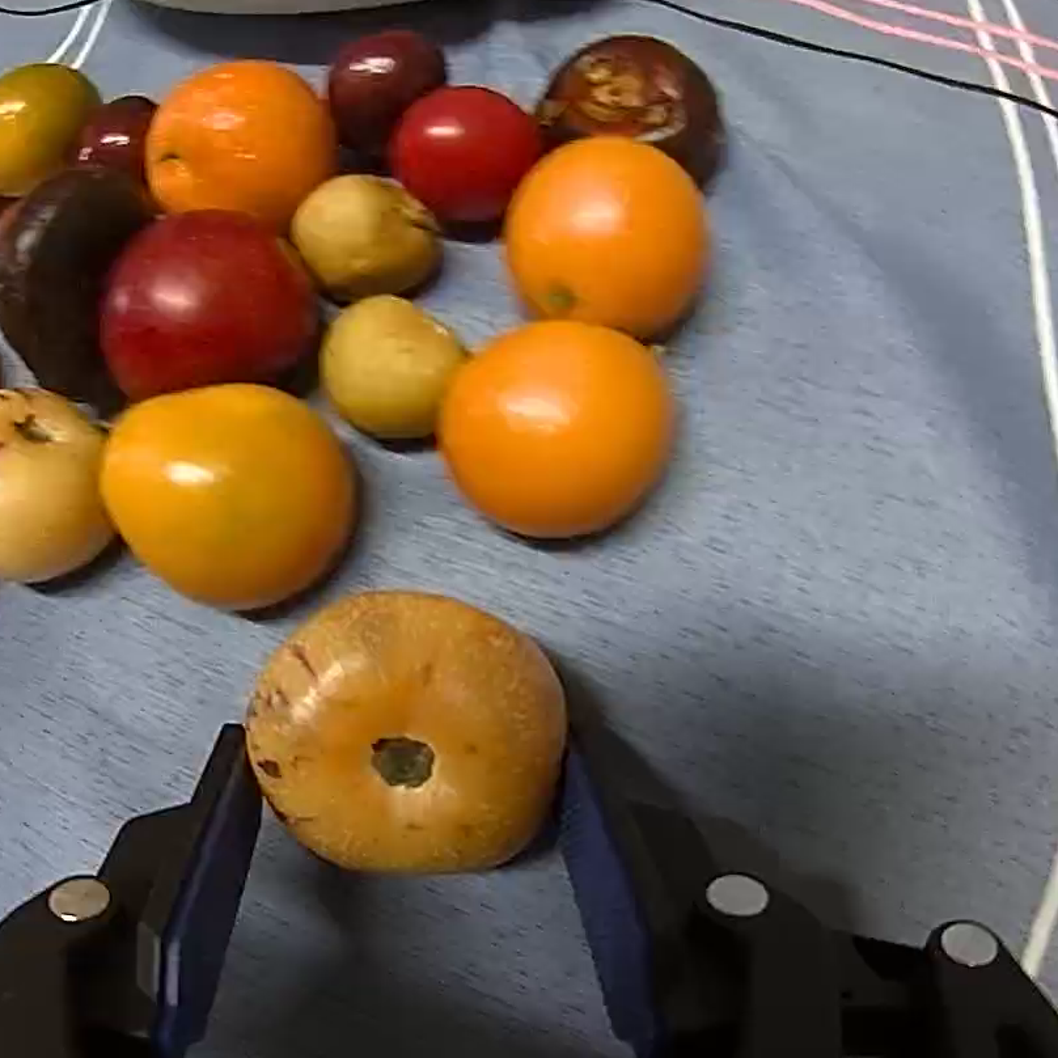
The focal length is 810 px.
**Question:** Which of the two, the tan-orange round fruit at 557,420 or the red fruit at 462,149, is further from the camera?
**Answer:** The red fruit

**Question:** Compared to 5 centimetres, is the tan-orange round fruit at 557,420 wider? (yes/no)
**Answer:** No

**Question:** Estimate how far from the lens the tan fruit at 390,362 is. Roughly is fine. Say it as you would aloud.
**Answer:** Fourteen centimetres

